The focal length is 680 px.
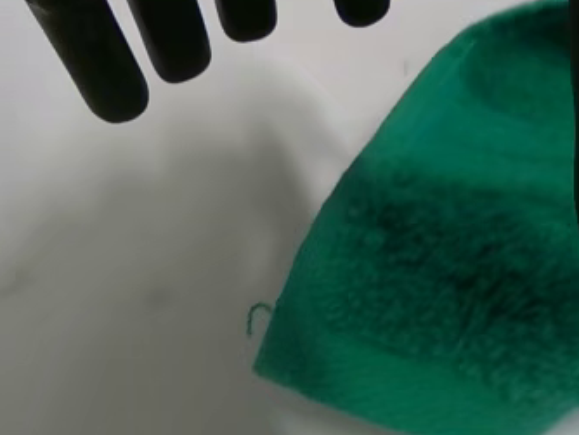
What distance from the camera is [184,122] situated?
227mm

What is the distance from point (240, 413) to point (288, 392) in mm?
12

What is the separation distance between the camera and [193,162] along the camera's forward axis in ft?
0.698

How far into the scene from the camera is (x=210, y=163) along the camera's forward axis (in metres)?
0.212

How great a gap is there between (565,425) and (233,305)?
84 mm

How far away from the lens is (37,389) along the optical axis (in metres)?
0.166

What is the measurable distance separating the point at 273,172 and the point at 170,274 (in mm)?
45

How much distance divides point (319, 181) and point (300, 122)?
2.8 cm

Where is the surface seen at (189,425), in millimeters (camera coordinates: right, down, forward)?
(-22, 47, 156)

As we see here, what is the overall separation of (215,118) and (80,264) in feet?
0.219

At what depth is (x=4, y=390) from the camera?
6.57 inches

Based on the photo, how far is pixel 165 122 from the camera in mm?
228

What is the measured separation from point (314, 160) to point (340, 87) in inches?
1.47

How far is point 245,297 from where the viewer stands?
0.582ft

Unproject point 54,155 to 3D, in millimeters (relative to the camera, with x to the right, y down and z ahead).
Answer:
(-74, -20, 223)

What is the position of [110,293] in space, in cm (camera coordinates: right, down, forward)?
(-4.6, 2.0, 18.2)

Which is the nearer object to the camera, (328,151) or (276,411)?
(276,411)

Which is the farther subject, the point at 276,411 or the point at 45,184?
the point at 45,184

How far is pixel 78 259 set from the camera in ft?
0.627

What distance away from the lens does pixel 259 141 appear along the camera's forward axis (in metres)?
0.217
